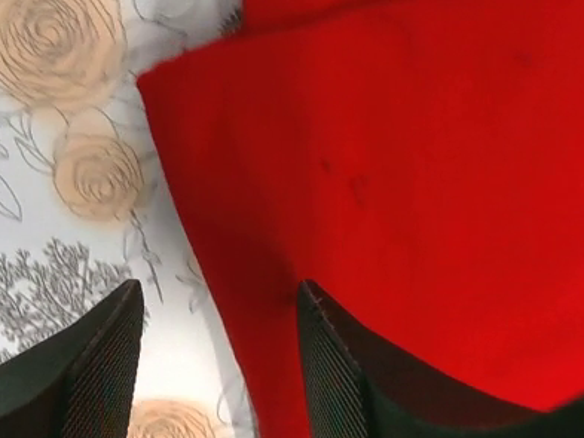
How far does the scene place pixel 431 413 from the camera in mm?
70

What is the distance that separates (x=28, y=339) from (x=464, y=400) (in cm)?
15.5

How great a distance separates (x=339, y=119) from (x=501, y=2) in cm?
4.5

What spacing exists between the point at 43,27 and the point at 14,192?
0.049 metres

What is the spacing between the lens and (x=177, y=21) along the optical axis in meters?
0.148

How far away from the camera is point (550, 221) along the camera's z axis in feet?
0.540

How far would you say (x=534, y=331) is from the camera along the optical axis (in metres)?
0.177

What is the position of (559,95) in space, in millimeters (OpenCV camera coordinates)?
(65, -30, 151)

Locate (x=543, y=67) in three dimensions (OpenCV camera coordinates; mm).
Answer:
(60, -37, 147)

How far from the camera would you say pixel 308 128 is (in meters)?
0.147

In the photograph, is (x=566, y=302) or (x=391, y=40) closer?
(x=391, y=40)

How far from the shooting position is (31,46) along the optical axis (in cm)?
14.6

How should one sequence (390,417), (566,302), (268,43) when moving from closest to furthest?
(390,417) < (268,43) < (566,302)

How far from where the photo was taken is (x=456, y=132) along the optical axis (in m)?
0.153

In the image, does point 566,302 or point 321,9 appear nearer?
point 321,9

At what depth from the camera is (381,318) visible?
6.76 inches

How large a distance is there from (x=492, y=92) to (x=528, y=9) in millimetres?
20

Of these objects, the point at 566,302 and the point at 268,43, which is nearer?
the point at 268,43

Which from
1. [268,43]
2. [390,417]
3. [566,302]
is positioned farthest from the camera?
[566,302]

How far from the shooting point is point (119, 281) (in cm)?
18.0

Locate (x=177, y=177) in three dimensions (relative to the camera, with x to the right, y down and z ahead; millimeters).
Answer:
(-30, -11, 152)

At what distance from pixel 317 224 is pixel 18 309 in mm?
101

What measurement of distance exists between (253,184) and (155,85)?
0.035 metres
